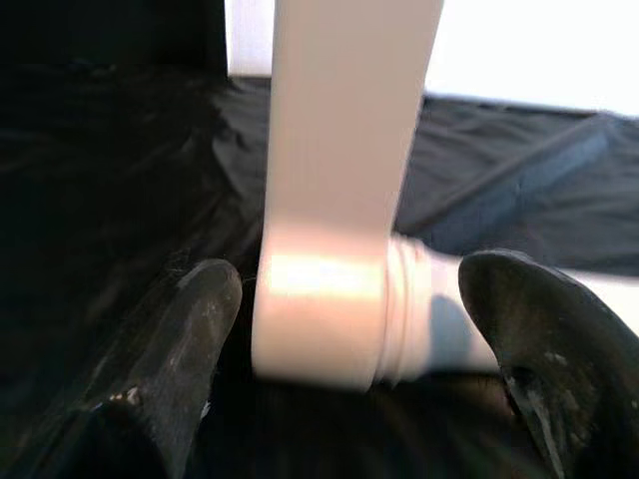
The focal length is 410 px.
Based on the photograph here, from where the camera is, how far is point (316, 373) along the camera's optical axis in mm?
112

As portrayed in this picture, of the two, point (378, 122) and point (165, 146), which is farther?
point (165, 146)

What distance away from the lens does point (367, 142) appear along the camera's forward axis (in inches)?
3.74

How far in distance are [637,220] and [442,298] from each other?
234 mm

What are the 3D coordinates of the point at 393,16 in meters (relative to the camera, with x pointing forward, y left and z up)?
(0.081, -0.015, 0.043)

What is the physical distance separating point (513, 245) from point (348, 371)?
0.492ft

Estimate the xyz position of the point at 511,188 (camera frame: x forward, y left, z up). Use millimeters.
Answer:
(296, -141, 33)

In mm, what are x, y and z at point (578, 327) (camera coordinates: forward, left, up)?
(63, -41, -15)

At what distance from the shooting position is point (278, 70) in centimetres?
9.0

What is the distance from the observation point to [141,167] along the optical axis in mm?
299

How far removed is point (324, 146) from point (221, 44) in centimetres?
57.8

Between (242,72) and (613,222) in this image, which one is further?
(242,72)

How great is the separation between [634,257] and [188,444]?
0.246 metres

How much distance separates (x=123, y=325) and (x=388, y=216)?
0.065 metres

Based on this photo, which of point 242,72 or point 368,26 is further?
point 242,72

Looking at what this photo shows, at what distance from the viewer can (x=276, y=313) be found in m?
0.107

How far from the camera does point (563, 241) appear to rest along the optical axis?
0.752 feet

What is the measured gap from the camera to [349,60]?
8.6 cm

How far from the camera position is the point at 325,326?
0.350 feet

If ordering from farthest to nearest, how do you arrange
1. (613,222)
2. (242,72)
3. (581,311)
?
(242,72)
(613,222)
(581,311)

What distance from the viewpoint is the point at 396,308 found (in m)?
0.114

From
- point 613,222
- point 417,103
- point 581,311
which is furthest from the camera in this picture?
point 613,222

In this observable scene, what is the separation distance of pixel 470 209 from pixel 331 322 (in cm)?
17.8
